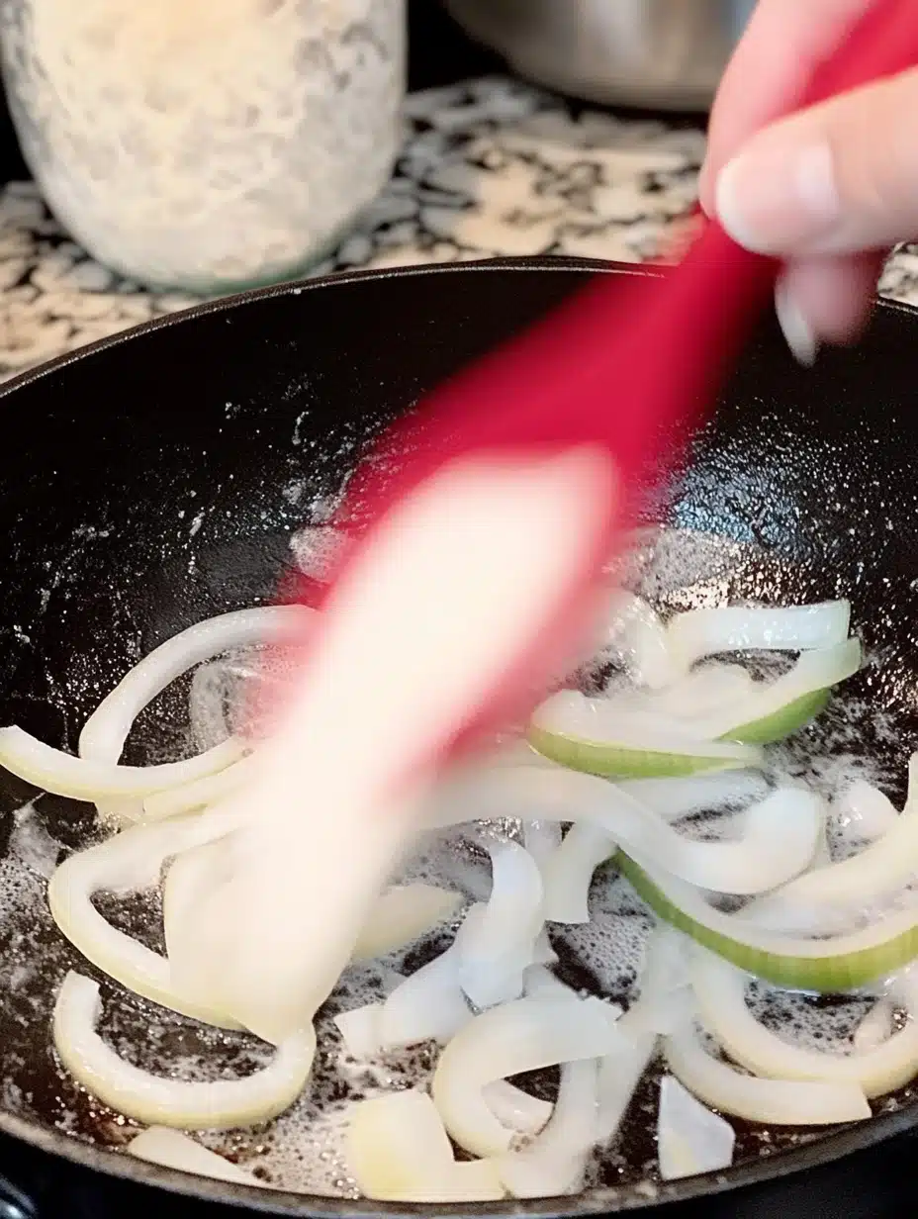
Work out how far the spot at x=298, y=861 is from the sliced onion near x=646, y=829. Use cm. Tell me briefly.
=> Around 6.9 cm.
Tell me the distance from the camera to the sliced onion near x=646, y=829. Use cm. Tell me briefly.
=> I'd estimate 41.3 cm.
What's the distance to the spot at x=702, y=656 from the camera position? Use cm. Tell me briefly.
=> Its depth is about 46.3 cm.
